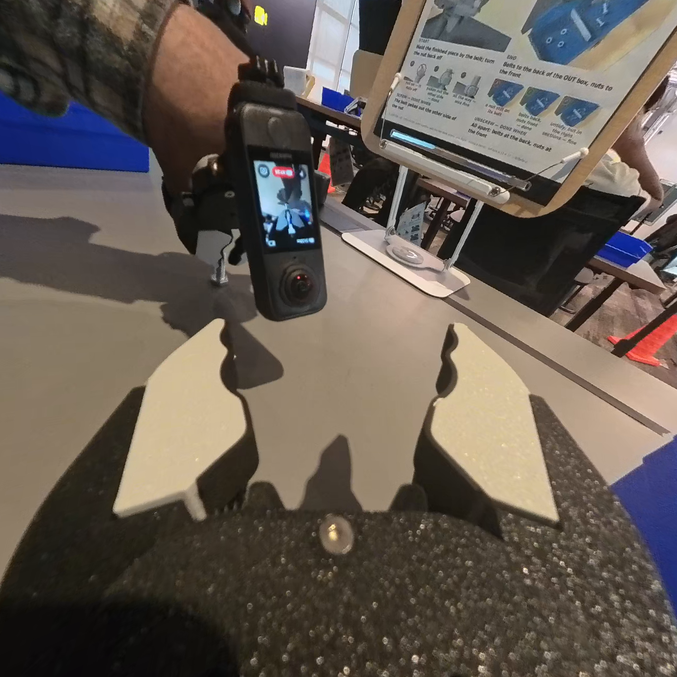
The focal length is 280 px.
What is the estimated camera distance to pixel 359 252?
19.72 inches

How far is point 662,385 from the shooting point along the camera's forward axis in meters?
0.439

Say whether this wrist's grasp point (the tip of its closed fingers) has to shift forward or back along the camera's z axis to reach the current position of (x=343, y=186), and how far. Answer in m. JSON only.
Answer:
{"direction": "forward", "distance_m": 4.038}

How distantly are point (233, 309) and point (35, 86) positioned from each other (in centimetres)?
20.2

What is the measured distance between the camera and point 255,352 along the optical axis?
255 millimetres

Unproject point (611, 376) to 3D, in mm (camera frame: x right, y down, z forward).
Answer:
(400, 55, 416)

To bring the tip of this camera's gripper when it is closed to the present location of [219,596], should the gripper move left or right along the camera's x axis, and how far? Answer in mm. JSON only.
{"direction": "left", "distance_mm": 18}

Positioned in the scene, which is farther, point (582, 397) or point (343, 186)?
point (343, 186)

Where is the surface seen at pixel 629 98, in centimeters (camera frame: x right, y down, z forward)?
(30.5, -25.1, 29.7)

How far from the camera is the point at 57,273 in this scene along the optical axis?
0.847 feet

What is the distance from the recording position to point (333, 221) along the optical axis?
1.925ft

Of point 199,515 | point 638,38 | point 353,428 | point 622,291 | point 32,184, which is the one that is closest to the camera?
point 199,515

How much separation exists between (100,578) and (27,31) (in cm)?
28.1

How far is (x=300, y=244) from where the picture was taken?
0.545ft

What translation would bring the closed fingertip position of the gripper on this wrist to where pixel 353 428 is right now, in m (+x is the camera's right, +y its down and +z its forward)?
(0.012, 0.080, 0.080)

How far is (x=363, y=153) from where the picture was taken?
2.848m

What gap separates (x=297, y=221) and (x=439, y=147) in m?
0.365

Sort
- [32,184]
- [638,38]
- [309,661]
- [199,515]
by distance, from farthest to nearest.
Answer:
1. [32,184]
2. [638,38]
3. [199,515]
4. [309,661]

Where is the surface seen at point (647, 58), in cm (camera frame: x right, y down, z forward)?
(31.0, -28.1, 28.5)

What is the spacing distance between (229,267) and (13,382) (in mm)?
216

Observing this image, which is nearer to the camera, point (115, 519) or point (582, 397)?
point (115, 519)

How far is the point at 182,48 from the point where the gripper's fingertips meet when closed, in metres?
0.194

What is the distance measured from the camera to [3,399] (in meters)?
0.169

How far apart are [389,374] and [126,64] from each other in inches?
11.43

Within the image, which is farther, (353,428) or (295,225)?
(353,428)

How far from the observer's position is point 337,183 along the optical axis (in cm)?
282.5

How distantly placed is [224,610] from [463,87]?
1.754 feet
